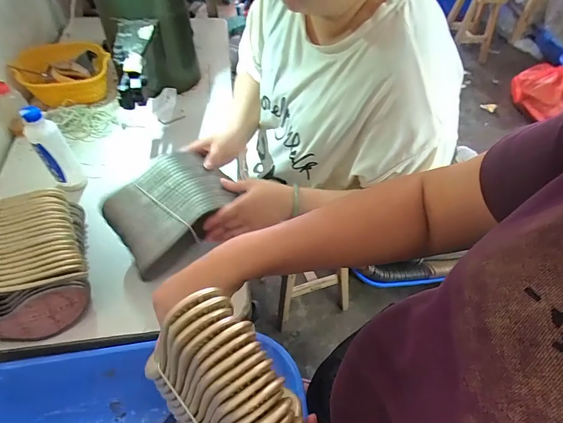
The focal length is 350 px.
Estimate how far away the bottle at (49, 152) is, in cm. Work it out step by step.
Edge pixels: (24, 106), (80, 188)
Actual size ~ 19.9 cm
Size in pixels = sqrt((80 - 24)**2 + (188 - 106)**2) = 99 px
Depth = focal length * actual size / size in pixels = 350 * 19.9 / 99 = 70.4 cm
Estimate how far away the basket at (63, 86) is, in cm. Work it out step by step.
Edge pixels: (9, 68), (110, 58)
Actual size ~ 26.8 cm
Size in pixels = sqrt((110 - 9)**2 + (68 - 58)**2) = 101 px
Depth = focal length * actual size / size in pixels = 350 * 26.8 / 101 = 92.9 cm
